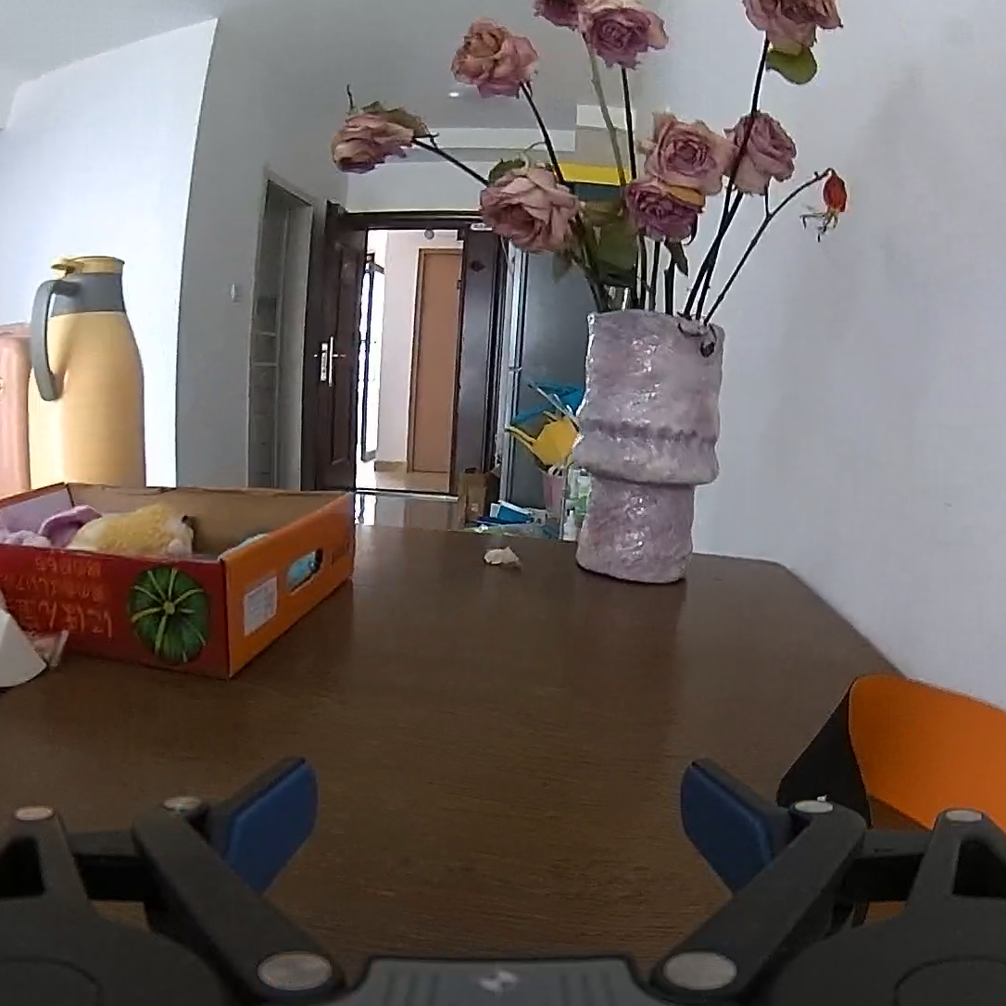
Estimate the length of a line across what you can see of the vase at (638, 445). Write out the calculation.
Physical span ~ 12.4 cm
Edges: (579, 439), (715, 455)
Span in pixels = sqrt((715 - 579)**2 + (455 - 439)**2) = 137 px
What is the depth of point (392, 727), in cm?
34.5
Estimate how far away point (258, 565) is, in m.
0.394
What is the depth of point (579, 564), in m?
0.662
